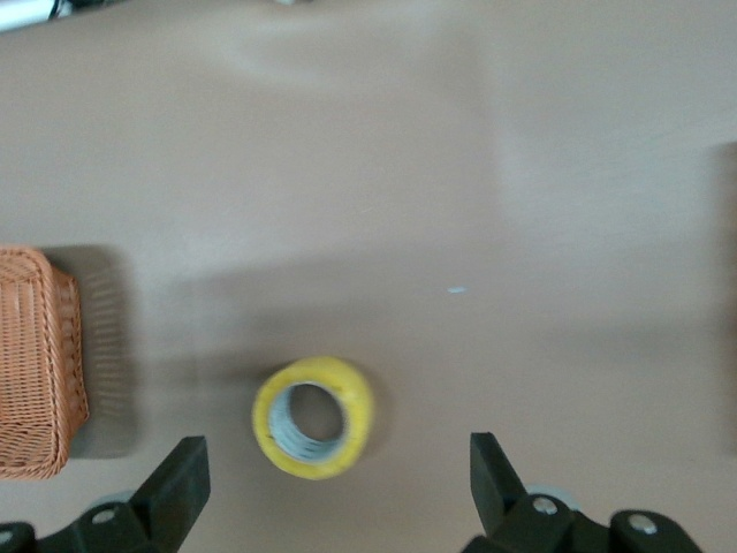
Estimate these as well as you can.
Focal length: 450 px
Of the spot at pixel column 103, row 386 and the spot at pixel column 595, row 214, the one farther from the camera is the spot at pixel column 103, row 386.
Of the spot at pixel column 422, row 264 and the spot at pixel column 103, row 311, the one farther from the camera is the spot at pixel column 103, row 311.
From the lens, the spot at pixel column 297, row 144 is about 468 mm away.
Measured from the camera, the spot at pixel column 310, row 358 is 463 mm away.
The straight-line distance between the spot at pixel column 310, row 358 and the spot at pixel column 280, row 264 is 105 mm.
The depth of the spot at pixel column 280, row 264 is 477 mm.
